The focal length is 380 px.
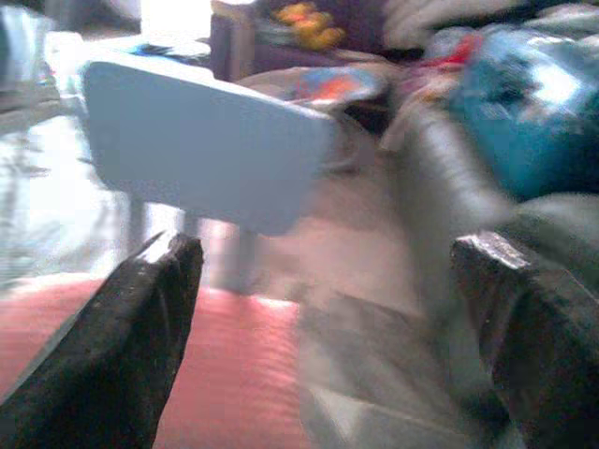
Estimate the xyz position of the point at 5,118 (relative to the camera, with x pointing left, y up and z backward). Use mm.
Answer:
(606, 204, -773)

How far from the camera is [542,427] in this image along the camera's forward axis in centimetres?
6.9

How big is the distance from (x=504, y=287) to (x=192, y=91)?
469mm

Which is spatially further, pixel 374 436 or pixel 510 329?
pixel 374 436

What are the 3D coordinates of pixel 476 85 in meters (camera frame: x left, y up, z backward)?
(-0.476, 0.359, -1.022)

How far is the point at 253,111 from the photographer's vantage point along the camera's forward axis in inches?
18.68

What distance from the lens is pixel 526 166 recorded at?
0.75 metres

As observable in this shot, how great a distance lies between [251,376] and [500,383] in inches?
17.28

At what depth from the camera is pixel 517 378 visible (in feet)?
0.25

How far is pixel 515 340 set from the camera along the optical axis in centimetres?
7.6

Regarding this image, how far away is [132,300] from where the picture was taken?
0.07 meters

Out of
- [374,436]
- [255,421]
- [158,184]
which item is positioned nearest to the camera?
[255,421]

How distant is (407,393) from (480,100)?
75.1 cm

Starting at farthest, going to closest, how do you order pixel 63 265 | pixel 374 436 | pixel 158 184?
pixel 63 265, pixel 374 436, pixel 158 184

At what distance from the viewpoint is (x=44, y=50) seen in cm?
79.0

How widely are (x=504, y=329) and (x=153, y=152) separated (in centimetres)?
50.8

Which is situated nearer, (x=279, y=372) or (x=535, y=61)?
(x=279, y=372)

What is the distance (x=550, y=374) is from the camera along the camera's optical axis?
6.6 centimetres

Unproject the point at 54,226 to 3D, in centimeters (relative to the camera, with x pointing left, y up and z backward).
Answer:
(70.8, -2.5, -108.3)

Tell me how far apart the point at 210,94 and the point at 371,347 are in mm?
730

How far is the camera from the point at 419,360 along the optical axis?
0.93m

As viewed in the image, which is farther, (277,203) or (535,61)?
(535,61)

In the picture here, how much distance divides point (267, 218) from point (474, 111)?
752 millimetres
